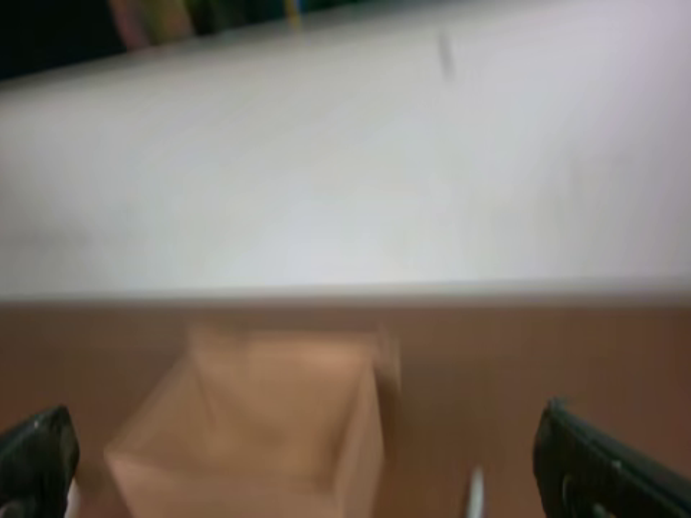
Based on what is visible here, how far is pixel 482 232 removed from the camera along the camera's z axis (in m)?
0.677

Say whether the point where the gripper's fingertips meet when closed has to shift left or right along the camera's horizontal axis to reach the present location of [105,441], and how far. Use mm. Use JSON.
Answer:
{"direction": "left", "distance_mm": 270}

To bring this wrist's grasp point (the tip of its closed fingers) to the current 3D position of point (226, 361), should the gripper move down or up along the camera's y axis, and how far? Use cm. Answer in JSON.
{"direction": "down", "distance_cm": 7.0}

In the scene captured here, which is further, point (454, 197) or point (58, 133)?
point (58, 133)

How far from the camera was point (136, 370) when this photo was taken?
640mm

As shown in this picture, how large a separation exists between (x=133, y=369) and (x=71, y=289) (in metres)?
0.339

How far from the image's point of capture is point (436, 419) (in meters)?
0.499

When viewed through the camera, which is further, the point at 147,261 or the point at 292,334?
the point at 147,261

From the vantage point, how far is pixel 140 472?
35.1 centimetres

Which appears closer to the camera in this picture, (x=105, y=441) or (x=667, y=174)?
(x=105, y=441)

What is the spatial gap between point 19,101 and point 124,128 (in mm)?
190

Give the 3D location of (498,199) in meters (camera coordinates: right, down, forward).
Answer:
(0.206, -0.081, 0.651)

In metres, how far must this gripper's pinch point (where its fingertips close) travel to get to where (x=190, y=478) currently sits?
0.295

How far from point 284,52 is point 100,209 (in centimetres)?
42.4

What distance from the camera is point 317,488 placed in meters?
0.435

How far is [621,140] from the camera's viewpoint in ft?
1.948

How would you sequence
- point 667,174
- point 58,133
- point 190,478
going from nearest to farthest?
point 190,478 < point 667,174 < point 58,133

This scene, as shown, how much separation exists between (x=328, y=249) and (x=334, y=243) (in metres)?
0.014

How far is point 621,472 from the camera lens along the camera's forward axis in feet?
0.241

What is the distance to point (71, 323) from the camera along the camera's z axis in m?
0.788

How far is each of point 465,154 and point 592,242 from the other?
0.690 ft

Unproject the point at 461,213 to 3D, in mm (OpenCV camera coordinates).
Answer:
(160, -64, 670)

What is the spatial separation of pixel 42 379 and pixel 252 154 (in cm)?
45.0

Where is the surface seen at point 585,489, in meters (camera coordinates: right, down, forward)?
(0.040, 0.039, 0.082)

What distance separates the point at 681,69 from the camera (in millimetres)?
550

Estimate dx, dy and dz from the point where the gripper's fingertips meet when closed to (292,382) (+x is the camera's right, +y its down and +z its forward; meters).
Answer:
(-0.044, 0.085, 0.358)

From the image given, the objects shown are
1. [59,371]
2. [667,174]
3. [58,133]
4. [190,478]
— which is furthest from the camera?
[58,133]
